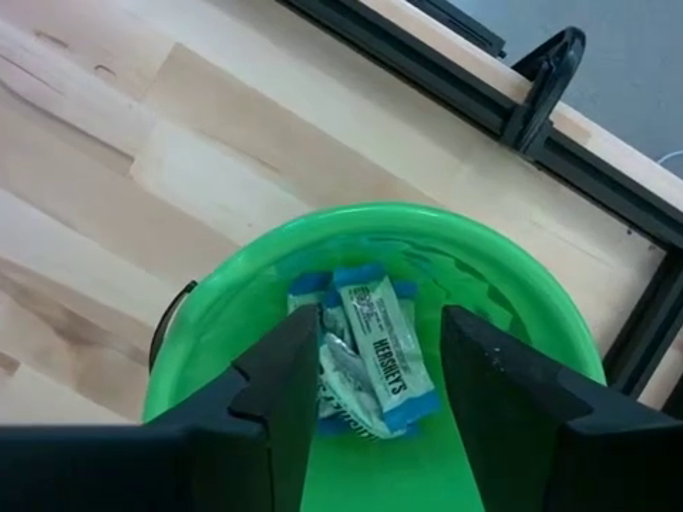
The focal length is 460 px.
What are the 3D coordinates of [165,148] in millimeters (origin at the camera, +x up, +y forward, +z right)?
(66, 283, -107)

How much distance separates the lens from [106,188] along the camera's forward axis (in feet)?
0.93

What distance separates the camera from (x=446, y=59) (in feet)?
0.89

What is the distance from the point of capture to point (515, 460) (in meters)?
0.07

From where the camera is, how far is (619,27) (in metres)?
1.11

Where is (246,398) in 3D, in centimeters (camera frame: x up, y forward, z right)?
(-2.0, 6.5, -1.3)

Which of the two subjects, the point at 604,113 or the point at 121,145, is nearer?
the point at 121,145

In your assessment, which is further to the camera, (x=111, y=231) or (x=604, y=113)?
(x=604, y=113)

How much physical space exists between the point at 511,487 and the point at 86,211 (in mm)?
286

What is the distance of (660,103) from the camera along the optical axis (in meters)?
1.13

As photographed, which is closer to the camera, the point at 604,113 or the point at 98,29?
the point at 98,29

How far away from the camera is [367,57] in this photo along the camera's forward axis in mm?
284

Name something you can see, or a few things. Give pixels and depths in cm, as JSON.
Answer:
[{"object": "blue-and-white bars", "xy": [377, 373], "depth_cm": 25.5}]

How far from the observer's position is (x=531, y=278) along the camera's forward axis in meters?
0.16

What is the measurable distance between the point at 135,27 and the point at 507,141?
23.1 centimetres

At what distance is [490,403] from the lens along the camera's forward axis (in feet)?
0.26

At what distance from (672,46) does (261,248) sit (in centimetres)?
138.8

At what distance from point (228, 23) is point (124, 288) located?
174 mm
